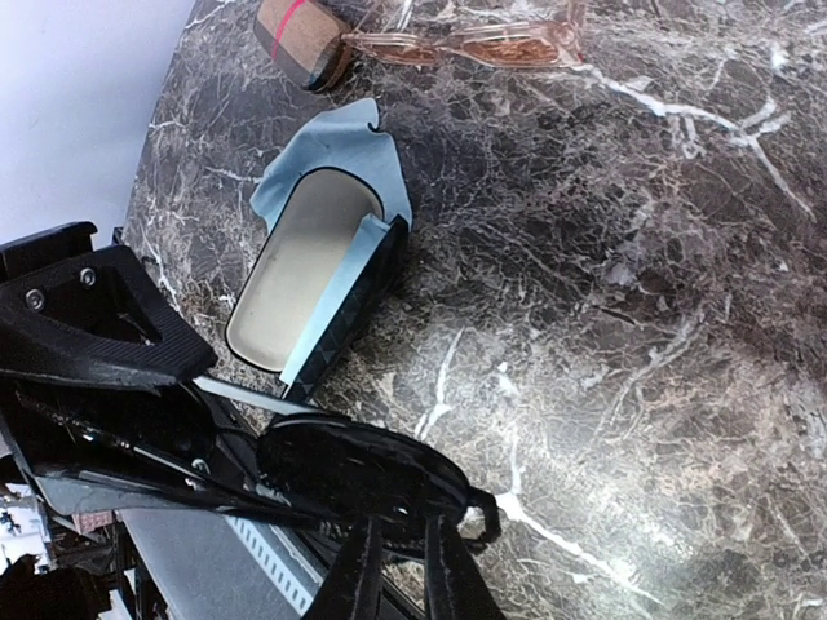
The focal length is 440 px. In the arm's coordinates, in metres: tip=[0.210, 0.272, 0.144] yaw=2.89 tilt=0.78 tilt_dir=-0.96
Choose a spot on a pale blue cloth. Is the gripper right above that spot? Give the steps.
Pale blue cloth: at (340, 138)
Going straight down, the gripper lands at: (454, 504)
Gap right in the picture: about -0.146 m
Gap up in the picture: about 0.176 m
Picture right, in the arm's axes = (cos(yaw), sin(yaw)) = (cos(2.89), sin(2.89)) = (-0.969, 0.249)
Picture up, in the arm's axes = (-sin(yaw), cos(yaw)) = (-0.249, -0.969)
Move = gap right * picture right + gap up * picture up = -0.146 * (-0.969, 0.249) + 0.176 * (-0.249, -0.969) = (0.098, -0.207) m
Goal = tip + move = (0.210, 0.272) + (0.098, -0.207) = (0.308, 0.065) m
Length of the move = sqrt(0.098^2 + (-0.207)^2) = 0.229 m
Lined up (within 0.02 m)? 0.229 >= 0.02, so no
